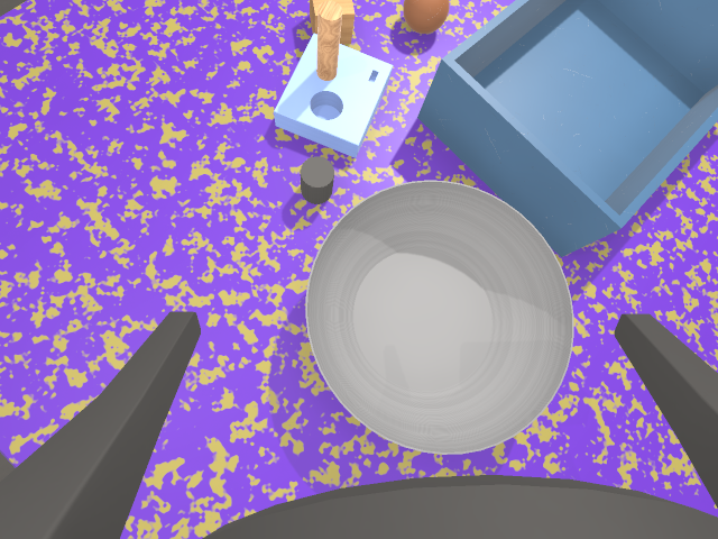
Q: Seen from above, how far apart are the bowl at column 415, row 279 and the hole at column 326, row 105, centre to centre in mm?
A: 181 mm
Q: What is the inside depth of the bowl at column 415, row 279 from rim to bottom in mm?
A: 50 mm
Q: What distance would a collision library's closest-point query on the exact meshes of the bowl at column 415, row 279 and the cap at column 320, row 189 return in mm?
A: 34 mm
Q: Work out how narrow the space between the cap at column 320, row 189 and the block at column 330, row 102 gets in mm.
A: 26 mm
